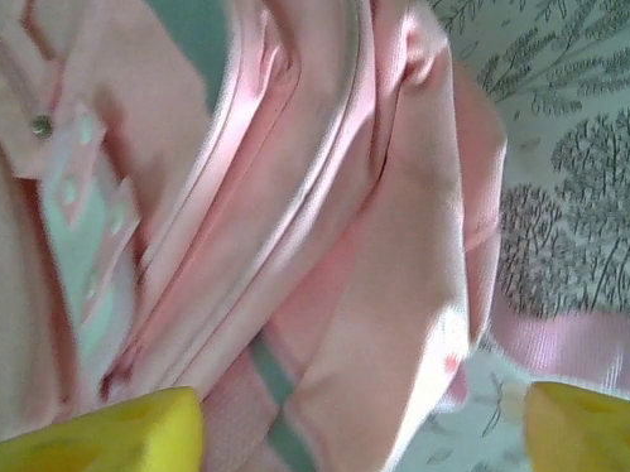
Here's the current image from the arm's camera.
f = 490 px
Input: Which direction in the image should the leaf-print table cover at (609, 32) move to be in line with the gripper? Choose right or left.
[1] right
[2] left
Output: [2] left
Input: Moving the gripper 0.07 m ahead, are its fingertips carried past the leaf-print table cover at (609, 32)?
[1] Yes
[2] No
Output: [2] No
